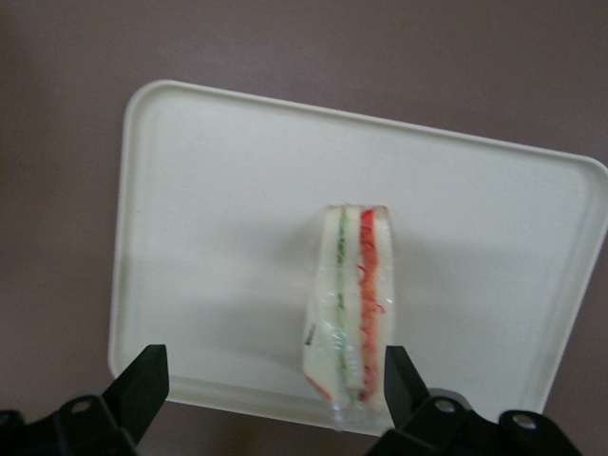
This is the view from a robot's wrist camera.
[request] Please tell me the depth of the spot at pixel (75, 338) as seen from the camera. (Unit: centimetres)
[reply] 32.6 centimetres
[request] Please tell me the depth of the spot at pixel (362, 70) as seen from the camera. (Unit: centimetres)
[reply] 27.6 centimetres
[request] Determine whether the sandwich located at (353, 310) or the tray located at (218, 238) is closer to the camera.
[reply] The sandwich
[request] Could you estimate how far the spot at pixel (145, 29) is from the camera (centimetres)?
[reply] 27.4 centimetres
[request] How far into the scene is the spot at pixel (407, 224), counting from the camera (centimetres)?
[reply] 29.8 centimetres
[request] What depth does the camera see the spot at pixel (189, 172) at (centimetres)?
[reply] 29.3 centimetres
[request] How far away does the spot at pixel (446, 46) sit from the point where this was shot (centimetres)?
[reply] 27.1 centimetres
[request] What's the depth of the spot at pixel (144, 28) in this frame (centimetres)?
[reply] 27.4 centimetres
